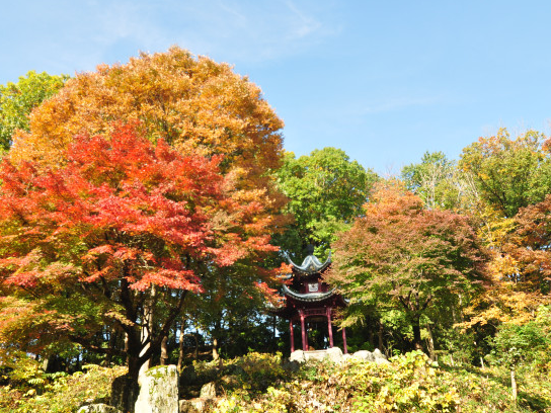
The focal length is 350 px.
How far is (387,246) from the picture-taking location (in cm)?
1334

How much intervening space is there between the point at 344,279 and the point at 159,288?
7.38 meters

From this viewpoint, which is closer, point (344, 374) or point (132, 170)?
point (344, 374)

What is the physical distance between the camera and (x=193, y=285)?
7.42m

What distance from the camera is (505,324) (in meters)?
13.5

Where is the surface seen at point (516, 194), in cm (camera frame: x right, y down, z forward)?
(1453, -71, 2152)

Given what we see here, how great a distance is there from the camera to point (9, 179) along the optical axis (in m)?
8.18

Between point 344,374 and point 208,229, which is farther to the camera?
point 208,229

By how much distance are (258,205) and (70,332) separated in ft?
19.4

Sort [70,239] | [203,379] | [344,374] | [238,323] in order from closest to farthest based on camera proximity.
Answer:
[344,374] < [70,239] < [203,379] < [238,323]

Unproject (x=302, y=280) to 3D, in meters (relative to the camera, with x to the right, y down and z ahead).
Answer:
(1.45, 4.09, 19.09)

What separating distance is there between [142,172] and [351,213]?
18717 millimetres

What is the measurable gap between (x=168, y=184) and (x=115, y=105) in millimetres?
5870

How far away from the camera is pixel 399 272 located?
487 inches

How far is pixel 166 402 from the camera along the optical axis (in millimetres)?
6935

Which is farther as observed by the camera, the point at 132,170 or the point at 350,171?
the point at 350,171

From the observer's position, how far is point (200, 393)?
10.2 meters

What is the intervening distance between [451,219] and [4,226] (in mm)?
14858

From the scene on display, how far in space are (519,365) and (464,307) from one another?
29.0ft

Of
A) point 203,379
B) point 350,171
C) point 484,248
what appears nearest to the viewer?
point 203,379

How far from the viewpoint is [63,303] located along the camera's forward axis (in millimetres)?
7435

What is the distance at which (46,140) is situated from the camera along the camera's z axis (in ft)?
40.5

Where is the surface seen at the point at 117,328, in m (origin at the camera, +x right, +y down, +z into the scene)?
(-4.44, 3.44, 9.57)
